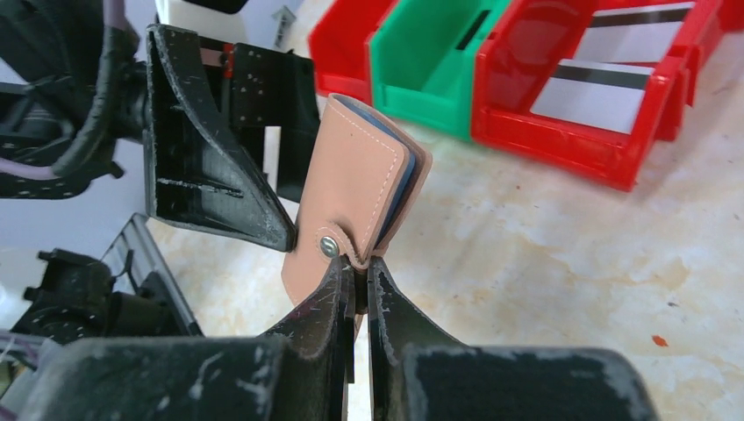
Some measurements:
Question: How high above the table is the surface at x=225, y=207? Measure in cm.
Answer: 16.6

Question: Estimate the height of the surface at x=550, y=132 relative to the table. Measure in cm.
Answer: 4.4

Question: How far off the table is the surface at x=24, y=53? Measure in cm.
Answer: 25.9

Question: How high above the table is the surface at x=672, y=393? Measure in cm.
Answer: 0.0

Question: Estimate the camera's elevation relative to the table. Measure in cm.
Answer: 26.5

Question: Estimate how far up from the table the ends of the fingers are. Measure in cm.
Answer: 15.2

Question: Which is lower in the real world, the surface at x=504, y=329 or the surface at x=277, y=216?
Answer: surface at x=504, y=329

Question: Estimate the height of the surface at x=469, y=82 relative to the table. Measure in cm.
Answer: 6.5

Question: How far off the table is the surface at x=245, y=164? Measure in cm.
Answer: 17.4

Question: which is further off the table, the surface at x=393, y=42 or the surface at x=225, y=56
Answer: surface at x=225, y=56

